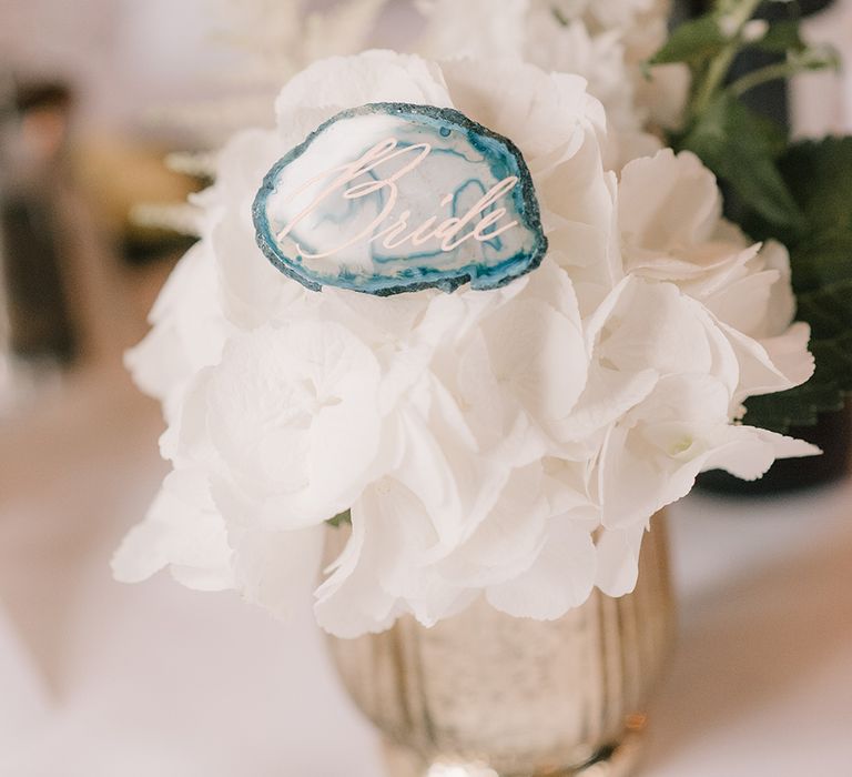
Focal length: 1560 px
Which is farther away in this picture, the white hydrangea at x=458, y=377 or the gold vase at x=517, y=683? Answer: the gold vase
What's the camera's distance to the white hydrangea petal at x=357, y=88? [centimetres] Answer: 37.9cm
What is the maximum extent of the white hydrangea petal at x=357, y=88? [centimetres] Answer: 4.1cm
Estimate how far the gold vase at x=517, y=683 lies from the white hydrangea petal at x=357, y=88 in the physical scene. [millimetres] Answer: 164mm
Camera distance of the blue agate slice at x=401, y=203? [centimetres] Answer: 35.1cm
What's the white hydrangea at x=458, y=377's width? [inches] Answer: 6.7in
